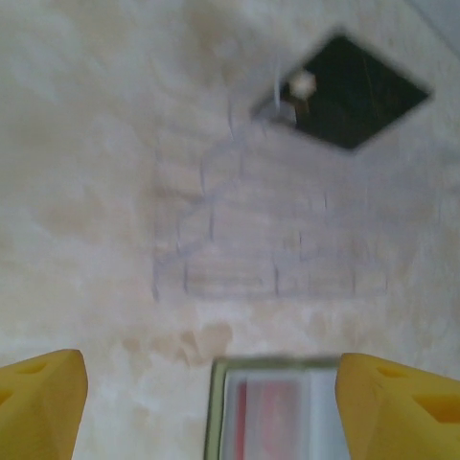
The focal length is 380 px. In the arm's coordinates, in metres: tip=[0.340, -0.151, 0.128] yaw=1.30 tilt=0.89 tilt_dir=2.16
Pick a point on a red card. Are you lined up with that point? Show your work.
Red card: pixel (277, 422)
Going straight down, the gripper lands at: (62, 334)
Gap right in the picture ≈ 0.144 m
Gap up in the picture ≈ -0.064 m
Picture right, in the arm's axes = (cos(yaw), sin(yaw)) = (cos(1.30), sin(1.30)) = (0.267, 0.964)
Picture up, in the arm's axes = (-sin(yaw), cos(yaw)) = (-0.964, 0.267)
Move = gap right * picture right + gap up * picture up = 0.144 * (0.267, 0.964) + (-0.064) * (-0.964, 0.267) = (0.100, 0.122) m
Goal = tip + move = (0.340, -0.151) + (0.100, 0.122) = (0.440, -0.029) m
Distance to move = sqrt(0.100^2 + 0.122^2) = 0.158 m
Lined up (within 0.02 m)? 0.158 >= 0.02, so no
